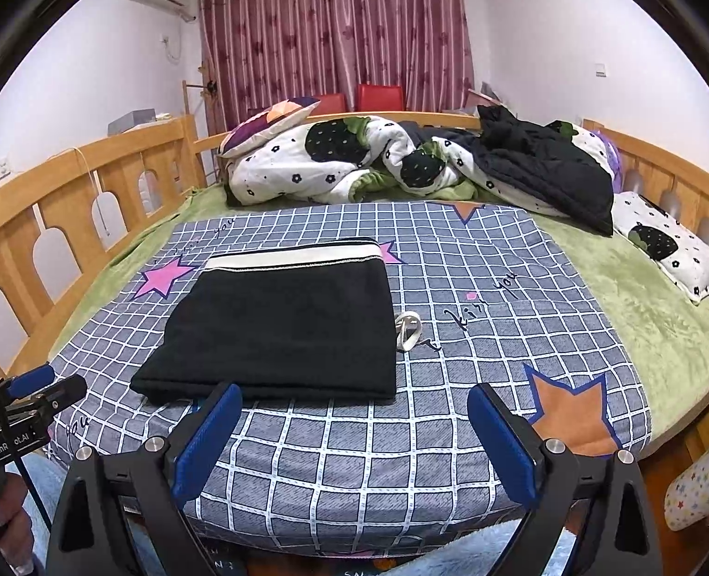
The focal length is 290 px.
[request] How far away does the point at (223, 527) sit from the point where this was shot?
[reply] The camera is separated from the point at (223, 527) by 183 millimetres.
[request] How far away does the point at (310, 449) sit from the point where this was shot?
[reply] The camera is separated from the point at (310, 449) by 238 millimetres.
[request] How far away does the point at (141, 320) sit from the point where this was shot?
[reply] The camera is separated from the point at (141, 320) by 423 millimetres.
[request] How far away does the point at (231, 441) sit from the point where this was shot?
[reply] The camera is separated from the point at (231, 441) by 239 millimetres.
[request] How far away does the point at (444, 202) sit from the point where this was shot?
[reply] The camera is separated from the point at (444, 202) by 697 millimetres.
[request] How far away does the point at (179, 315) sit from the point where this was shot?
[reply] The camera is separated from the point at (179, 315) by 366 millimetres.
